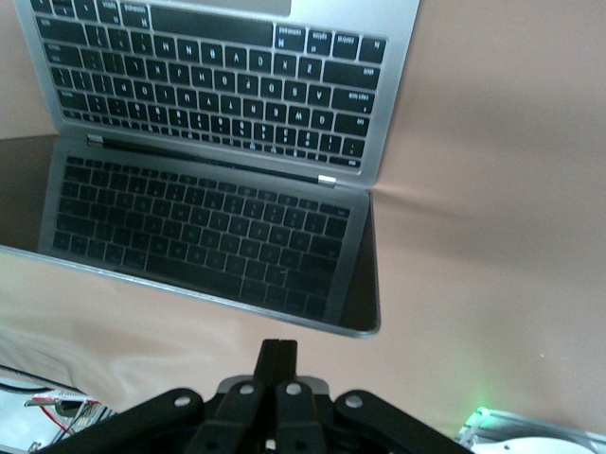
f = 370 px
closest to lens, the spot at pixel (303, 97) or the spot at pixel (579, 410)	the spot at pixel (303, 97)
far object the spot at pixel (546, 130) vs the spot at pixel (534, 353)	the spot at pixel (534, 353)
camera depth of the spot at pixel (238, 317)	45.6 cm
